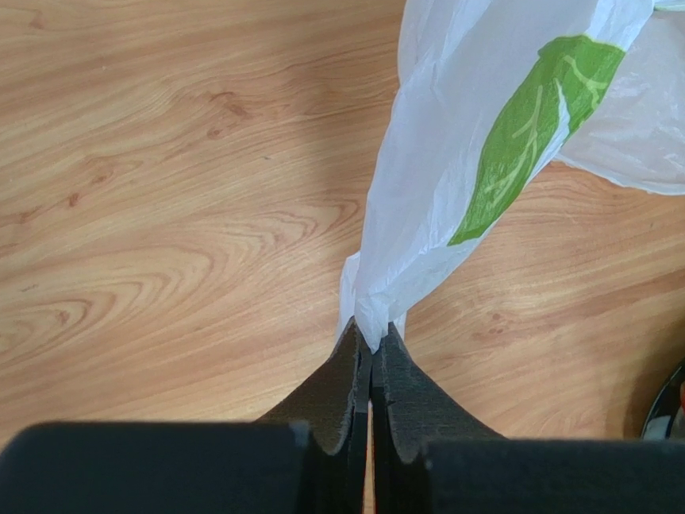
> Find the distance between the surface at (149, 25) and the camera. Use cm. Format: JSON
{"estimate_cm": 30.5}
> What's the z-distance of the surface at (567, 270) from the camera (cm)? Format: JSON
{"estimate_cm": 34.8}
> How far is the surface at (682, 171) from me, looking through this camera (cm)? Format: JSON
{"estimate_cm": 31.1}
> Estimate the extra distance from the camera to the surface at (544, 311) compared with the surface at (29, 44). Use cm. Format: JSON
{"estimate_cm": 4.9}
> What is the Euclidean distance between the surface at (567, 270) and the surface at (29, 44) (cm)? Format: JSON
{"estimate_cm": 36.2}
> Please tell me the depth of the surface at (4, 252) as seen from the camera. Use cm. Format: JSON
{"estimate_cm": 33.5}
> Report the depth value at the surface at (131, 291). Use cm. Format: JSON
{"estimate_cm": 34.3}
